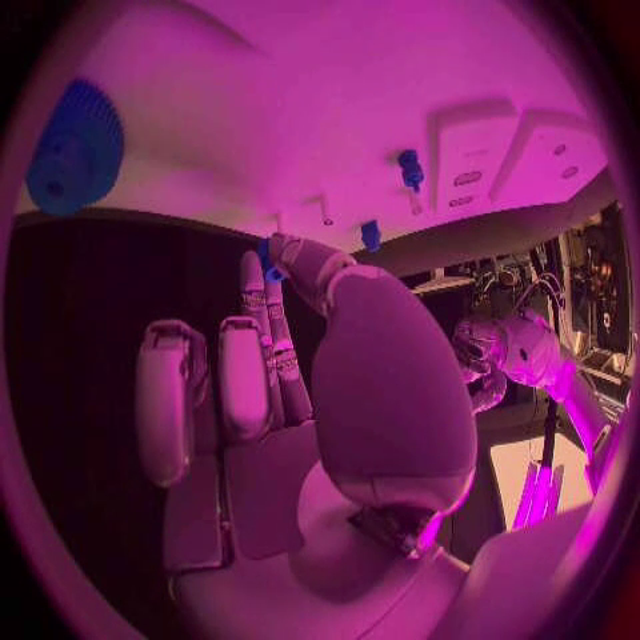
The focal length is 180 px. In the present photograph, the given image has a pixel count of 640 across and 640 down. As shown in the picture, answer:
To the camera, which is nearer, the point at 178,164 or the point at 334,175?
the point at 178,164

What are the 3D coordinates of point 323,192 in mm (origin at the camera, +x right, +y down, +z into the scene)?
(6, -75, 120)

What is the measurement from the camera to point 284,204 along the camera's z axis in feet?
0.41

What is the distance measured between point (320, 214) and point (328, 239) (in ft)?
0.19

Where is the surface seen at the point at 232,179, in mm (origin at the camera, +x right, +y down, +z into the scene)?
(-48, -66, 87)

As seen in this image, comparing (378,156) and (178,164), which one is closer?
(178,164)

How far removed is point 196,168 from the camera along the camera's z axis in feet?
0.23

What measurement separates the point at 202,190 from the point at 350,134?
8.8 centimetres

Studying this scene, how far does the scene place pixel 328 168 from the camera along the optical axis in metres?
0.10

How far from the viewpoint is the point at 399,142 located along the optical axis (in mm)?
76

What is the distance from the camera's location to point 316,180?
0.11 m

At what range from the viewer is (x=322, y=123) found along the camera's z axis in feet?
0.21

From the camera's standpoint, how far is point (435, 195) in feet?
0.40

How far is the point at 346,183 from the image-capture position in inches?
4.42

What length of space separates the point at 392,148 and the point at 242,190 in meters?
0.10

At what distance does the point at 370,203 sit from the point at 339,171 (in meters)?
0.05

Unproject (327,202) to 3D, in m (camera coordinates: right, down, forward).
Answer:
(0.010, -0.074, 0.130)

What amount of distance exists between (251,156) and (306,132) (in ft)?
0.10

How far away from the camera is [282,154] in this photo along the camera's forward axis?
3.14 inches

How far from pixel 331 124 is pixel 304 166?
0.095 feet

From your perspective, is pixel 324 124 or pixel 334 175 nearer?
pixel 324 124
